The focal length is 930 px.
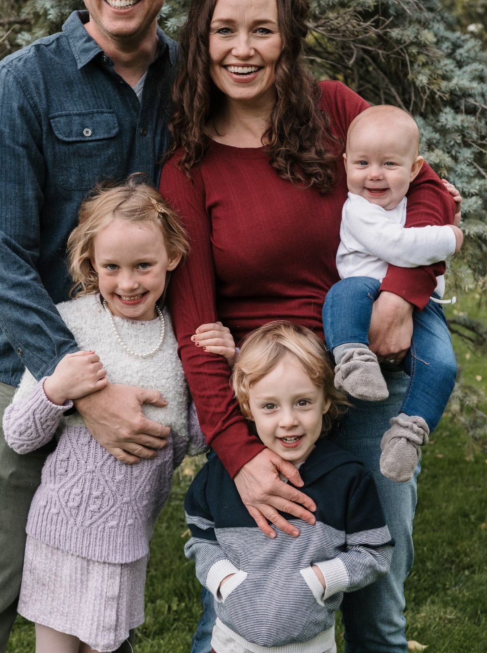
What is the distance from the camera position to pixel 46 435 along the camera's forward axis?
224 cm

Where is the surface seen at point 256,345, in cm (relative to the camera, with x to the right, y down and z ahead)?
(3, 4, 220)

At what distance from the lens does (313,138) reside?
2.31m

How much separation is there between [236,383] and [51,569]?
2.14ft

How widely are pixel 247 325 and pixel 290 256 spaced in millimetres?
207

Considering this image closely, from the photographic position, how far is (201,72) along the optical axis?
88.7 inches

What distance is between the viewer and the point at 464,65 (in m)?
3.82

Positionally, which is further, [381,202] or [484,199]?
[484,199]

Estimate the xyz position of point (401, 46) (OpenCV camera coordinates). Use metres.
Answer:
(0.63, -1.12, 3.71)

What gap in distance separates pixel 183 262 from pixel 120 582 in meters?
0.81

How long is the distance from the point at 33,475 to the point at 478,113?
7.59 ft

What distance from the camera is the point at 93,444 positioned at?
7.48ft

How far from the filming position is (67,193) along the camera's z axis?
2366 millimetres

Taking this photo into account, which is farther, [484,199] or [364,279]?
[484,199]

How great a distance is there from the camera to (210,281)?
231 centimetres

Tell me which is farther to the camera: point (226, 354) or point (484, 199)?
point (484, 199)

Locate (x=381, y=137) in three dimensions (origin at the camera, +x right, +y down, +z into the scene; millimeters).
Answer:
(333, -458, 2240)

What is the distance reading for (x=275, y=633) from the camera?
7.03ft

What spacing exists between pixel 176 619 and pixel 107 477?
1.85 m

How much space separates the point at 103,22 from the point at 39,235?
55cm

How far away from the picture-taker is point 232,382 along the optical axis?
2247 mm
